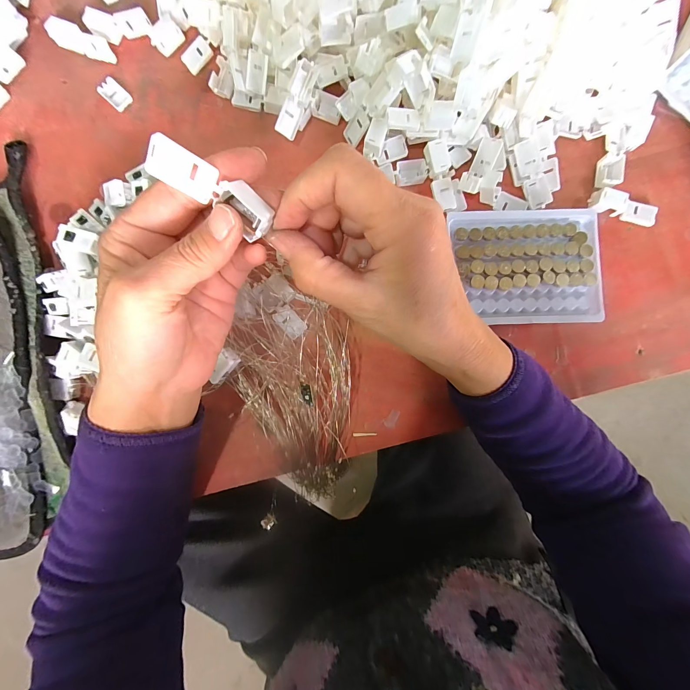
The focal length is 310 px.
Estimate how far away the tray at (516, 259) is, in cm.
26.3
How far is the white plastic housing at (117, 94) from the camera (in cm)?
27.1
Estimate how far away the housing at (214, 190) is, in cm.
13.7
